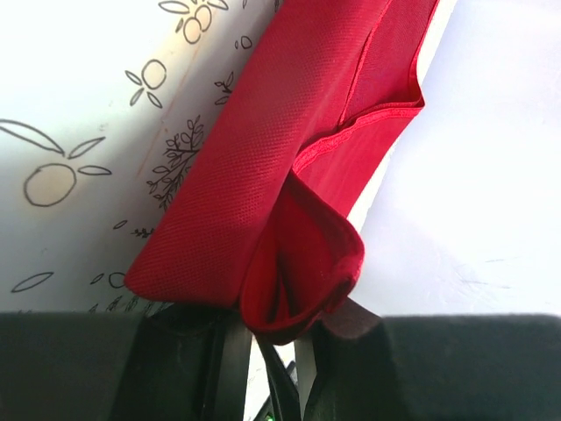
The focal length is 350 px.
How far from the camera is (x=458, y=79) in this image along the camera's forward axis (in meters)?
0.447

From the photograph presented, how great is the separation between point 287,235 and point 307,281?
1.5 centimetres

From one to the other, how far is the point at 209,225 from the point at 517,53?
49.5 cm

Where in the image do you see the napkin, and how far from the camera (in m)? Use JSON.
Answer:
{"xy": [264, 175], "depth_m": 0.082}

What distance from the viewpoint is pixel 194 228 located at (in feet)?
0.250

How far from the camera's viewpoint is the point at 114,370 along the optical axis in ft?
0.100

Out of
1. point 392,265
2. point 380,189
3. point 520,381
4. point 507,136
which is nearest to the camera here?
point 520,381

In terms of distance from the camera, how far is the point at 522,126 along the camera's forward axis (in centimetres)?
43.3

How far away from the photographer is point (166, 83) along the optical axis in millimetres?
69

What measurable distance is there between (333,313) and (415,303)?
59.5 centimetres

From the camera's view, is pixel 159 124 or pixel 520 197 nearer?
pixel 159 124

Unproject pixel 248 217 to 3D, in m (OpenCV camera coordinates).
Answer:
(-0.006, 0.001, 0.081)

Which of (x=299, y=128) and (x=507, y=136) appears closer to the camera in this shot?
(x=299, y=128)

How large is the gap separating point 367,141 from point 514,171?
341mm

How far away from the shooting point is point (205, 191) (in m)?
0.078

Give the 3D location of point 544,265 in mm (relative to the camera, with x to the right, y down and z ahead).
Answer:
(384, 73, 481)

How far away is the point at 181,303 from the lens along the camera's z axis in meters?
0.081

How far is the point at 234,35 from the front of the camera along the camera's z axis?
8.1 cm
